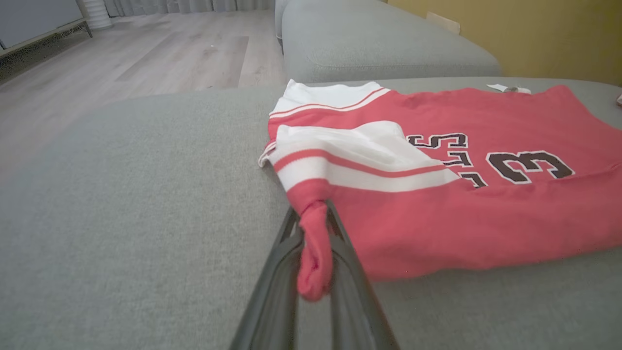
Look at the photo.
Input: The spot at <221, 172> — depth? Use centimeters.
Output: 21.5
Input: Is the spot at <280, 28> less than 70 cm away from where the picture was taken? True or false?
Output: False.
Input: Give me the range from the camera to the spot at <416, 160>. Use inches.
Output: 6.5
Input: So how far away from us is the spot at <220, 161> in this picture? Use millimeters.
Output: 226
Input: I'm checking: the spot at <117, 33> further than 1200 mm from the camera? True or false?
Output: True.
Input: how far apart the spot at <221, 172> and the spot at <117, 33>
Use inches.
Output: 118.0
